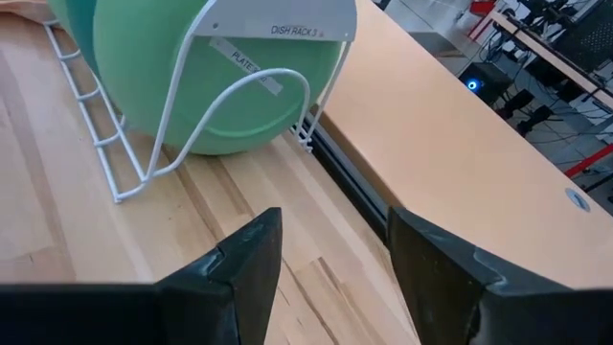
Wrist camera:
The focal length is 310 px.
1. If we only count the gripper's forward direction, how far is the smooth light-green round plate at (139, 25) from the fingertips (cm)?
13.7 centimetres.
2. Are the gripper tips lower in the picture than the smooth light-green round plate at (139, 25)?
Yes.
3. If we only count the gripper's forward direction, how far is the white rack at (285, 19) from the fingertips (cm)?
17.5 centimetres.
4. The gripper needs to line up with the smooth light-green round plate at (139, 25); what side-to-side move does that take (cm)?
12.5 centimetres to the left.
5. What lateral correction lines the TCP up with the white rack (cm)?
2.7 centimetres to the left.
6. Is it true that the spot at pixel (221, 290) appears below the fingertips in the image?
Yes.
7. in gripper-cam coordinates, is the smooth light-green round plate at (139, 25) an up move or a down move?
Up.
